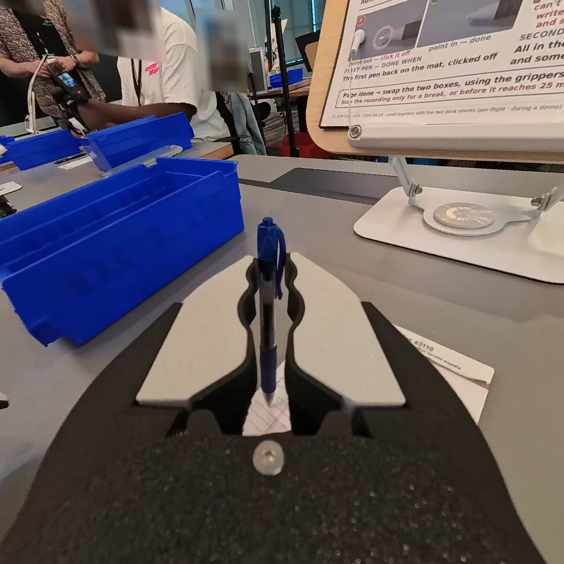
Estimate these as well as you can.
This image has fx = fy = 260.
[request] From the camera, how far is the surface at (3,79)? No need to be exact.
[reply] 92 in
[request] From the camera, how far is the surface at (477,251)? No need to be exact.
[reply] 11 in
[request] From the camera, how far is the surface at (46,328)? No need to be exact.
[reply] 9 in
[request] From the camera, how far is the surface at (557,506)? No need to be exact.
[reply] 5 in
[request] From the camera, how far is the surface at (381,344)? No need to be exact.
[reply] 3 in
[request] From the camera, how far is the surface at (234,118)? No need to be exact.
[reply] 49 in
